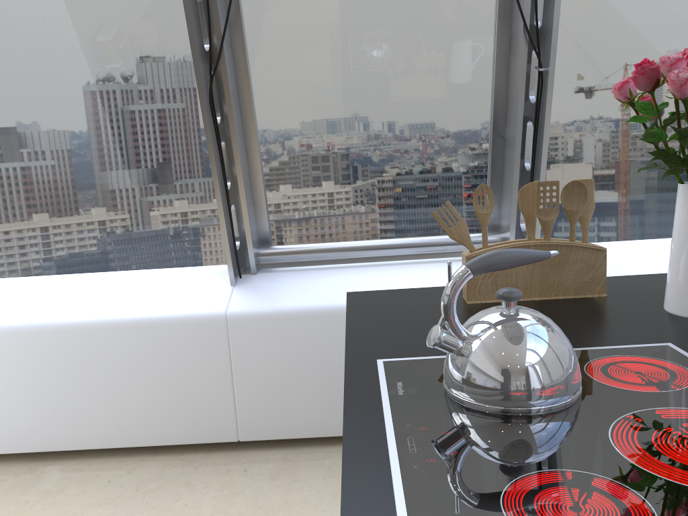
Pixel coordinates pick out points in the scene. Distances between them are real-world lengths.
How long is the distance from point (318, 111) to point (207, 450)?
1.58m

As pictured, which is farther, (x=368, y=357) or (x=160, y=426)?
(x=160, y=426)

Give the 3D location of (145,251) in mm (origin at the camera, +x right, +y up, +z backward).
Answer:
(-983, 32, -2951)

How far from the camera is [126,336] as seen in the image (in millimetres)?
2514

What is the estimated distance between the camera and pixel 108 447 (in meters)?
2.60

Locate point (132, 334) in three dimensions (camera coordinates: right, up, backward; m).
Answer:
(-0.89, -0.32, -2.51)

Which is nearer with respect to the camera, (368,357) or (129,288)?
(368,357)

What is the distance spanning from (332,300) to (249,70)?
105 centimetres

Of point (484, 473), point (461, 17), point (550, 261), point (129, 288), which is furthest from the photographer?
point (129, 288)

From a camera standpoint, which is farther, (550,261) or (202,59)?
(202,59)

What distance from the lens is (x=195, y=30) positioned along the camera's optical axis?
223cm

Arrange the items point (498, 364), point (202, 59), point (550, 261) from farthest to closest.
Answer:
point (202, 59)
point (550, 261)
point (498, 364)

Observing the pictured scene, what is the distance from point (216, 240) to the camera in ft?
9.60

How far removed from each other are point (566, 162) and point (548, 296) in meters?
1.44

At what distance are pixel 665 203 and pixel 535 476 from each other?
8.41 feet

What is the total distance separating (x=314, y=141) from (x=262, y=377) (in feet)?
3.52

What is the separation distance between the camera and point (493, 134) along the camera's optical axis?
8.77 feet

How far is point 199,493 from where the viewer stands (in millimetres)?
2301

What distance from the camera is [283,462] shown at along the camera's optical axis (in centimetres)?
249

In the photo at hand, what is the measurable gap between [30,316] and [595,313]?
2273mm

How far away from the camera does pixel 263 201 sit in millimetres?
2810

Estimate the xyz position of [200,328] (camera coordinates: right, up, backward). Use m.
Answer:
(-0.60, -0.30, -2.50)

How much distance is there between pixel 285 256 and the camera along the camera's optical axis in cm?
280
